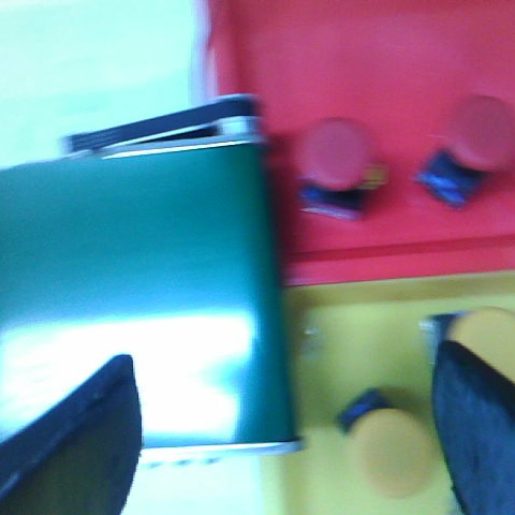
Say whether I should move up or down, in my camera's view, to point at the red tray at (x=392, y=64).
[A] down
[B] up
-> B
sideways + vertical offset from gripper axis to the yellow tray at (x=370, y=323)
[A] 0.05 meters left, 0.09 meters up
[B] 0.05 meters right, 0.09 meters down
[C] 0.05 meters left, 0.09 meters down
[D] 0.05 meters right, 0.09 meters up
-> B
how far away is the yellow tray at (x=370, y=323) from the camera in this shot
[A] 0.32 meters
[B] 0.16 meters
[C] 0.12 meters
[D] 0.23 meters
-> A
